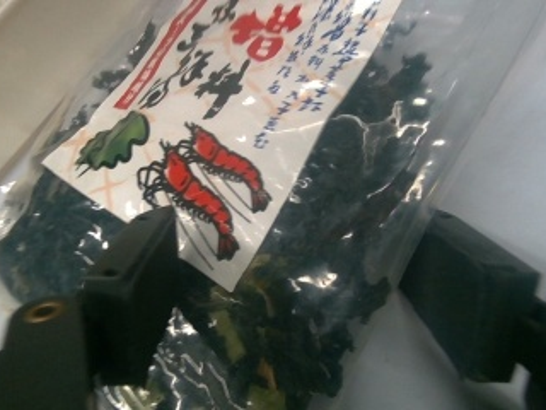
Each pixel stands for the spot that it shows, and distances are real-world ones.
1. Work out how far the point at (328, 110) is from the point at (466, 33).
4.7 centimetres
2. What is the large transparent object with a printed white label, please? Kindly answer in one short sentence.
It is a clear plastic package filled with dark, dried-looking food.
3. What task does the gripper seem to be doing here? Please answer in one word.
Grasping
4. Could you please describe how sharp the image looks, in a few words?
Somewhat blurry and grainy
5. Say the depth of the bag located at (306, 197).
9.4 centimetres
